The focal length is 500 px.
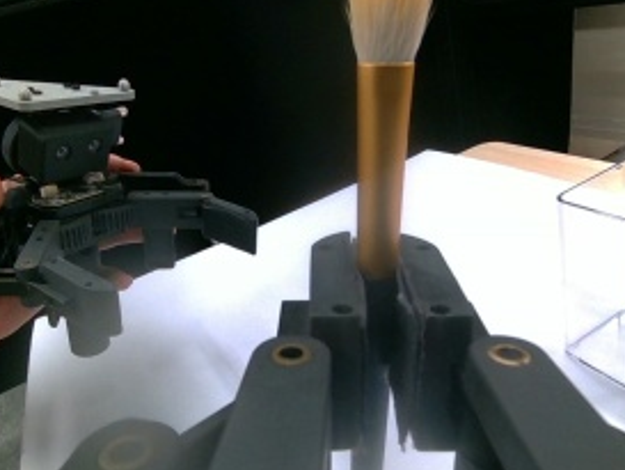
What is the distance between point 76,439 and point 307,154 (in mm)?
1062

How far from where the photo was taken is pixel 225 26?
114.7 cm

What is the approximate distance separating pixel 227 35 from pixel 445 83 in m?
0.677

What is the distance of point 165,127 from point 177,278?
73.2 centimetres

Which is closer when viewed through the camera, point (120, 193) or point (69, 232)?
point (69, 232)

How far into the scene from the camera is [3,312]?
11.38 inches

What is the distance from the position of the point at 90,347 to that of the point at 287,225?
0.277 meters

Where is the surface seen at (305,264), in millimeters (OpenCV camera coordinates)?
(-6, 27, 458)

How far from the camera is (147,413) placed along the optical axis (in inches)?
13.14

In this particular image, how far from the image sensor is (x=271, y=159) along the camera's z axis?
128.3 cm

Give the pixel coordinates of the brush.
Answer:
[383, 166]

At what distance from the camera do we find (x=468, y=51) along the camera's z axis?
1401 millimetres

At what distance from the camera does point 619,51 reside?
1414 millimetres

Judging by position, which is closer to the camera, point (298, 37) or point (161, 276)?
point (161, 276)

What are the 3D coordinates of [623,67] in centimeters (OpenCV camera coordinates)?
(90.7, -48.7, 142.3)

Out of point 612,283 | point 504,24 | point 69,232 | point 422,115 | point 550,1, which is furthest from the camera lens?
point 422,115

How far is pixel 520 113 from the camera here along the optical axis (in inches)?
52.75

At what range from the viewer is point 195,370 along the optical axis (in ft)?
1.188
